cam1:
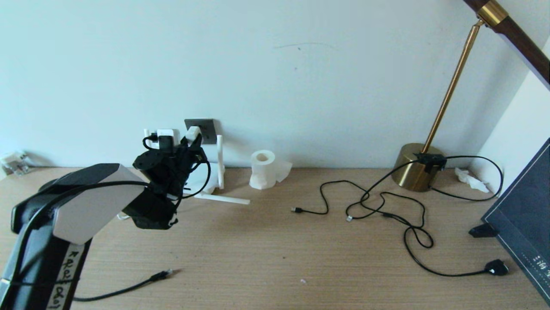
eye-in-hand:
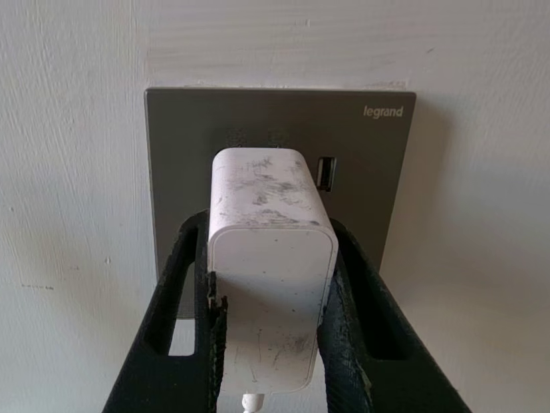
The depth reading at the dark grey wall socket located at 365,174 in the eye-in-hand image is 155 millimeters.
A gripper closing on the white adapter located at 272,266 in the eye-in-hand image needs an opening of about 28 millimeters.
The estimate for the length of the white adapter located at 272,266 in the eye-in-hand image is 73 millimeters.
